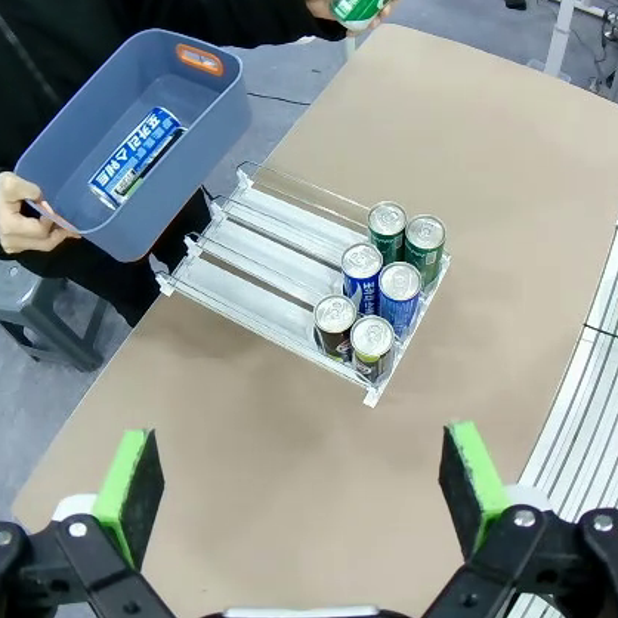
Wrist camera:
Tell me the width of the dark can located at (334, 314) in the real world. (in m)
0.045 m
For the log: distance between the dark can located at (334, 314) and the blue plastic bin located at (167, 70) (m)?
0.426 m
